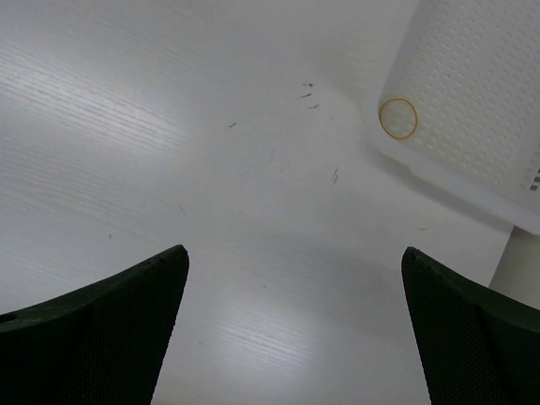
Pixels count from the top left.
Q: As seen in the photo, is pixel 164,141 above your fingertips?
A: Yes.
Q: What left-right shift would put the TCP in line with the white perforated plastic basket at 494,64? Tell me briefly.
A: About 0.212m right, I think.
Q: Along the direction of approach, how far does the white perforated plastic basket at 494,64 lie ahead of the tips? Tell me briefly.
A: 0.304m more.
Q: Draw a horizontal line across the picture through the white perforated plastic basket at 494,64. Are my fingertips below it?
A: Yes.
